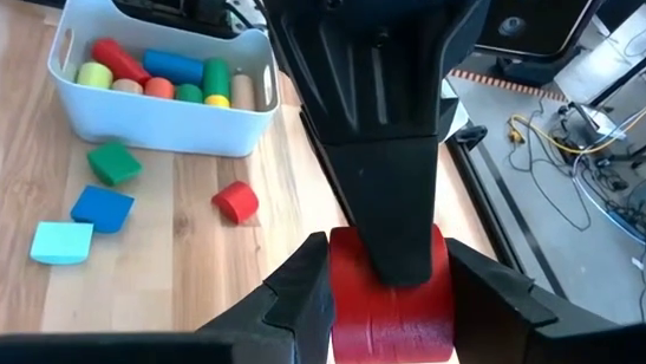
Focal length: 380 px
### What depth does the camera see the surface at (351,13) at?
3.6 inches

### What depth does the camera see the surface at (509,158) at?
91.8 inches

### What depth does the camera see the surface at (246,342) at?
1.7 inches

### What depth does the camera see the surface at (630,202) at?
100.2 inches

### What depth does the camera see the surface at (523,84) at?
120.6 inches

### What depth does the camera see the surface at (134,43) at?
17.0 inches

